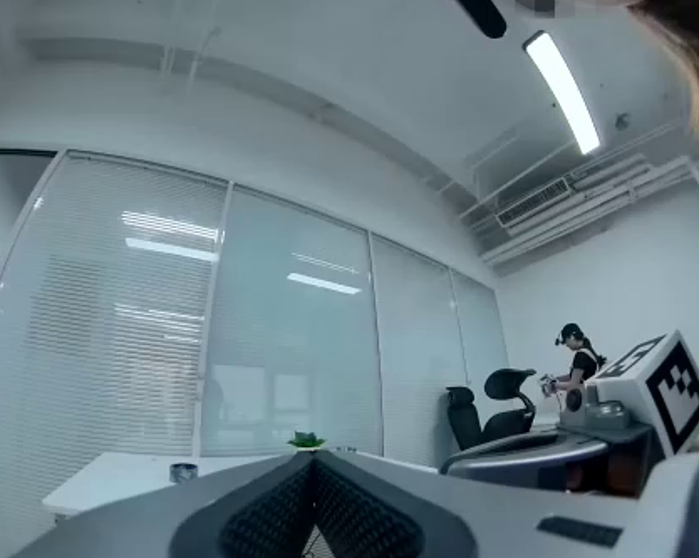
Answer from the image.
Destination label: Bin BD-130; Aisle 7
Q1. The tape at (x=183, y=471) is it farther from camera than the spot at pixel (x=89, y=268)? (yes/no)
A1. no

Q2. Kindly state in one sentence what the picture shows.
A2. The picture shows a wide-angle view from a gripper inside a white room with glass partitions, office chairs, and a person standing in the background.

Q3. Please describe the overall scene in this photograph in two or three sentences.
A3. The photograph shows an office-like room with white walls, glass partitions fitted with blinds, and a lit ceiling light, seen through a wide-angle lens. Dark gripper jaws occupy the bottom of the view, with a small green plant visible just beyond their tips. On the right, a person in a dark cap stands near office chairs and a white object bearing black-and-white square markers.

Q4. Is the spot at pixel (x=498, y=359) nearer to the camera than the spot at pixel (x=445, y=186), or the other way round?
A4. the spot at pixel (x=498, y=359)

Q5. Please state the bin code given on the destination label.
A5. BD-130

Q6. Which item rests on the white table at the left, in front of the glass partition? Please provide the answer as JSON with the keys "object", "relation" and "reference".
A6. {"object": "small dark cylindrical container", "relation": "on", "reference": "white table"}

